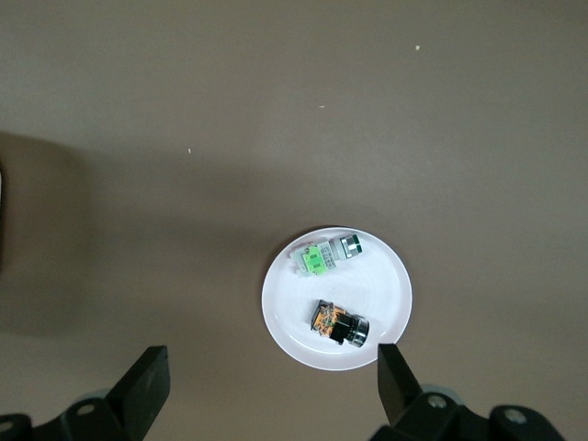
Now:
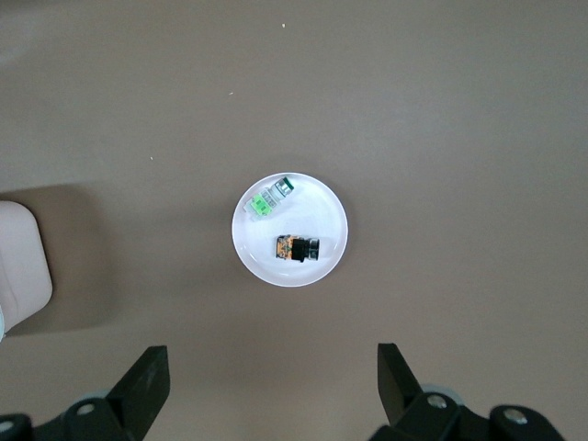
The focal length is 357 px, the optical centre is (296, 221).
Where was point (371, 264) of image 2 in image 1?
[415, 365]
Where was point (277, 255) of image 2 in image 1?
[313, 327]
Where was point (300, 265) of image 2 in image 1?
[335, 346]
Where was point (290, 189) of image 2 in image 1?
[357, 252]
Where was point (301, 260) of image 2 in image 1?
[340, 342]
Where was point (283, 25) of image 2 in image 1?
[417, 47]
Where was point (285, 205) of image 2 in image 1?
[340, 266]
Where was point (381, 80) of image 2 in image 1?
[508, 157]
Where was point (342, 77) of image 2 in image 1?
[464, 137]
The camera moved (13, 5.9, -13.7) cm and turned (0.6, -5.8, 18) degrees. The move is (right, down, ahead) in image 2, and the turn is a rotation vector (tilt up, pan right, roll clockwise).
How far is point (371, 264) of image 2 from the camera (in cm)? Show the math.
In image 1: (415, 365)
Lens distortion: small
With the camera's turn undone = (415, 365) rotated by (-0.6, 5.8, -18) degrees = (499, 324)
Shift in x = 499 - 371 = 128 px
Pixels from centre = 499 - 296 = 203 px
Depth = (focal length · move right - pixels from centre · move ahead) / shift = (357 · 13 - 203 · (-13.7)) / 128 = (4641 - (-2781.1)) / 128 = 7422.1 / 128 = 58.0 cm
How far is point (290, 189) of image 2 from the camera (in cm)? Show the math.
In image 1: (357, 252)
Lens distortion: small
With the camera's turn undone = (357, 252) rotated by (-0.6, 5.8, -18) degrees = (402, 230)
Shift in x = 402 - 290 = 112 px
Pixels from centre = 402 - 296 = 106 px
Depth = (focal length · move right - pixels from centre · move ahead) / shift = (357 · 13 - 106 · (-13.7)) / 112 = (4641 - (-1452.2)) / 112 = 6093.2 / 112 = 54.4 cm
